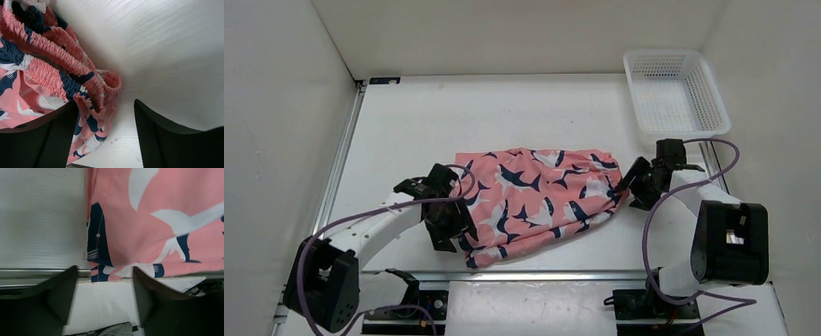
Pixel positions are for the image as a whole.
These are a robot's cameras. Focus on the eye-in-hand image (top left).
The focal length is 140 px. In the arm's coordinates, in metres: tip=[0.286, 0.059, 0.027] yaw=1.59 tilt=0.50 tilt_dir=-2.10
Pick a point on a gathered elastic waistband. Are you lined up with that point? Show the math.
Gathered elastic waistband: at (52, 52)
Spot straight below the gripper: (106, 101)
Error right in the picture ≈ -0.036 m
Error up in the picture ≈ 0.058 m
Picture right, in the arm's axes = (cos(yaw), sin(yaw)) = (cos(1.59), sin(1.59)) = (-0.019, 1.000)
Picture up, in the arm's axes = (-sin(yaw), cos(yaw)) = (-1.000, -0.019)
Move = error right × picture right + error up × picture up = -0.036 × (-0.019, 1.000) + 0.058 × (-1.000, -0.019) = (-0.057, -0.037) m
Target = tip + move = (0.286, 0.059) + (-0.057, -0.037) = (0.229, 0.022) m
Distance to move = √((-0.057)² + (-0.037)²) = 0.068 m
Lined up (within 0.02 m)? 0.068 ≥ 0.02, so no
